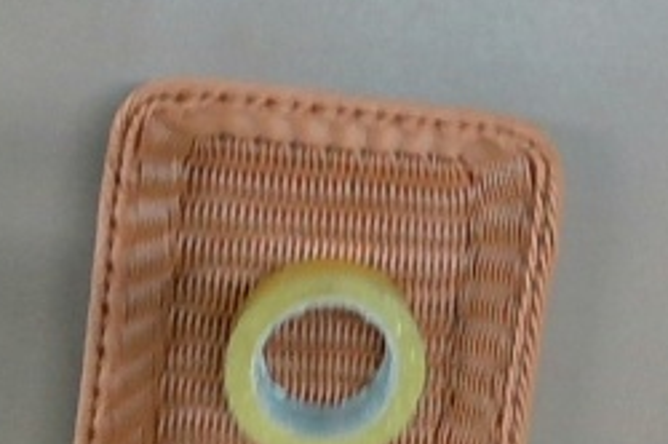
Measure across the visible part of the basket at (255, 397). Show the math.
Actual size ≈ 24.1 cm
Edge pixels: (84, 380), (525, 426)
Size in pixels = √((525 − 84)² + (426 − 380)²) = 443 px
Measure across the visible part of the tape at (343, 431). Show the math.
Actual size ≈ 10.9 cm
Edge pixels: (225, 362), (423, 362)
Size in pixels = 423 − 225 = 198 px
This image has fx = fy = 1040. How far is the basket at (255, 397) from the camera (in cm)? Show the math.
Distance = focal length × actual size / size in pixels = 1040 × 24.1 / 443 = 56.6 cm
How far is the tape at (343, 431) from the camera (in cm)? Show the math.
Distance = focal length × actual size / size in pixels = 1040 × 10.9 / 198 = 57.3 cm
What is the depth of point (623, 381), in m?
0.640
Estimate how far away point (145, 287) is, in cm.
57.0
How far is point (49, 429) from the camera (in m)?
0.595
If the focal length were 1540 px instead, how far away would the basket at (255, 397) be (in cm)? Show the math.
Distance = focal length × actual size / size in pixels = 1540 × 24.1 / 443 = 83.8 cm
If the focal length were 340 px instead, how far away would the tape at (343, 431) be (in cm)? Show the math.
Distance = focal length × actual size / size in pixels = 340 × 10.9 / 198 = 18.7 cm
